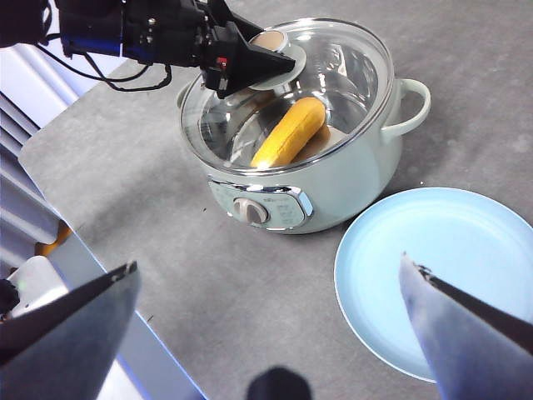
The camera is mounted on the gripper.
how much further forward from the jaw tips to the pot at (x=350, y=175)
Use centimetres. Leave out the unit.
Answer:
24.7
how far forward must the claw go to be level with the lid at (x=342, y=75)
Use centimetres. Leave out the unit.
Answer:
37.6
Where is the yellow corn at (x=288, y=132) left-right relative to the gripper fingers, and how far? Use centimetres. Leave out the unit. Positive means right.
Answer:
1.9
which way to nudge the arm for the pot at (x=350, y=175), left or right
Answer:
right
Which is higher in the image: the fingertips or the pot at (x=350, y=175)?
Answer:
the pot at (x=350, y=175)
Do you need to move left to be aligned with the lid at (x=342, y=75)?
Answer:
no
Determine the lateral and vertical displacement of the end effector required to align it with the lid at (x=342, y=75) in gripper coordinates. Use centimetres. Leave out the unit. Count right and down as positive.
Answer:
8.7, -4.6
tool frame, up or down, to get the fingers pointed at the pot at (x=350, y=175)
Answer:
down
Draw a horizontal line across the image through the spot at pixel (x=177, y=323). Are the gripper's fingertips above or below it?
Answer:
above
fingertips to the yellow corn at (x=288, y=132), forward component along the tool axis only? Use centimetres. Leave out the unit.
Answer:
32.2
